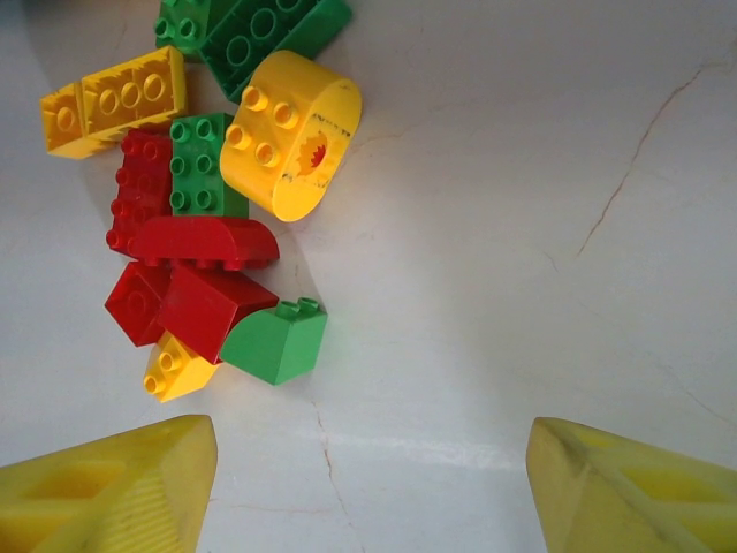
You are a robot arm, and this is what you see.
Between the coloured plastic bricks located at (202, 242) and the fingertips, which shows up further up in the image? The coloured plastic bricks located at (202, 242) is further up in the image.
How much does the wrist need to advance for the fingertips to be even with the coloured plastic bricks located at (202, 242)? 11.4 cm along the approach axis.
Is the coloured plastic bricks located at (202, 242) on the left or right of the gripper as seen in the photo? Left, judging by the image.
